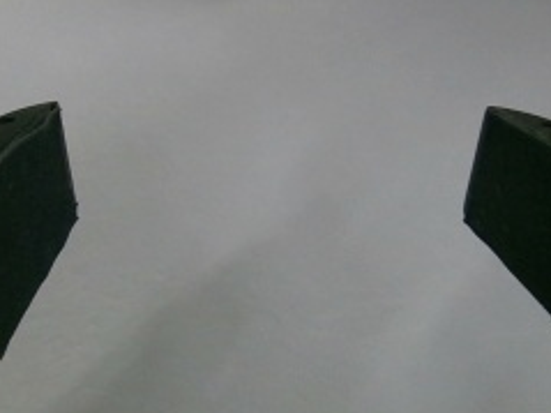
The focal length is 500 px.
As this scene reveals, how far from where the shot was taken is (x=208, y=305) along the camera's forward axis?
14.6cm

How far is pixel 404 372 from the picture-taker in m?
0.142

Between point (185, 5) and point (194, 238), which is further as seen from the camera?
point (185, 5)

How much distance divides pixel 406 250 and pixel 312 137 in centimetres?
5.1

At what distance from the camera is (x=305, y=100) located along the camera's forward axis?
18.7 cm

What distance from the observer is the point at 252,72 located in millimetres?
192

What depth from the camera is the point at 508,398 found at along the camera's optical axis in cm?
14.2

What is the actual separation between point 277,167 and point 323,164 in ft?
0.052

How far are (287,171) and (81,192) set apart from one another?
0.068 metres

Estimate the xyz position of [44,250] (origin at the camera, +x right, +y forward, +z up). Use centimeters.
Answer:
(-4.2, 8.8, -0.8)

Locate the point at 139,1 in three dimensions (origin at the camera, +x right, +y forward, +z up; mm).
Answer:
(-58, 206, 88)

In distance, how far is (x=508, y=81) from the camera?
201 millimetres

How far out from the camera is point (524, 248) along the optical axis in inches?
3.57

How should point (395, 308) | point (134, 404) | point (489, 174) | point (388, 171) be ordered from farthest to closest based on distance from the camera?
point (388, 171) > point (395, 308) > point (134, 404) > point (489, 174)

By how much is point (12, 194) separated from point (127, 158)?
0.093 meters

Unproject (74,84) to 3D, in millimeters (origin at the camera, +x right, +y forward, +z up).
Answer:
(-76, 182, 46)

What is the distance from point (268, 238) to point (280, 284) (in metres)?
0.015

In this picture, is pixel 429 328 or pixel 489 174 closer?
pixel 489 174

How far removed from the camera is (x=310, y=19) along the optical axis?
209mm

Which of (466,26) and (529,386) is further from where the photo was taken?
(466,26)

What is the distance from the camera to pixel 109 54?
0.626 ft

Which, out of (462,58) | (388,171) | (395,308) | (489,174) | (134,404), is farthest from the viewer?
(462,58)

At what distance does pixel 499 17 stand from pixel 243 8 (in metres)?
0.111
